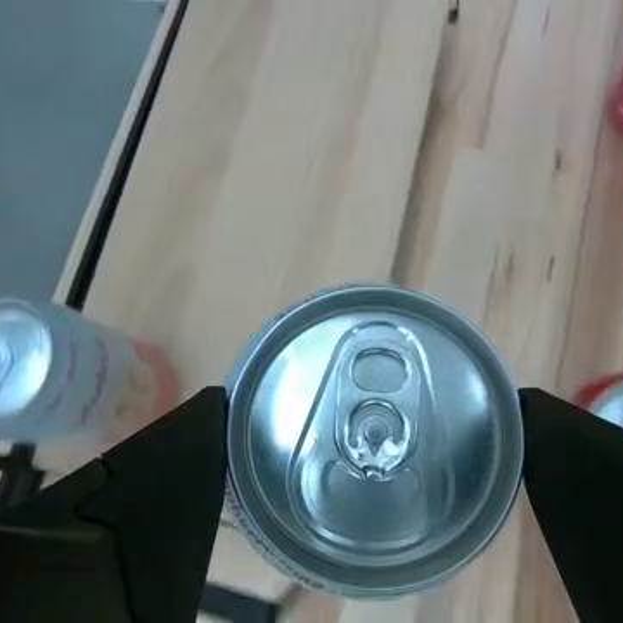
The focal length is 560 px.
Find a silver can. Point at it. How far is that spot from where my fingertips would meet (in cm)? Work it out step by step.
Where the fingertips would meet: at (374, 416), depth: about 11.0 cm
Silver can: at (45, 379), depth: about 23.2 cm
Forward = object depth - fingertip depth = 23.2 - 11.0 = 12.2 cm
Right of the fingertips: about -12.5 cm
Down from the fingertips: about 0.6 cm
Distance = sqrt(forward^2 + right^2 + down^2) = sqrt(12.2^2 + (-12.5)^2 + 0.6^2) = 17.5 cm
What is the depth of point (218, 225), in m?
0.38
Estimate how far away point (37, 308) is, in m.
0.26
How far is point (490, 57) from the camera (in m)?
0.42
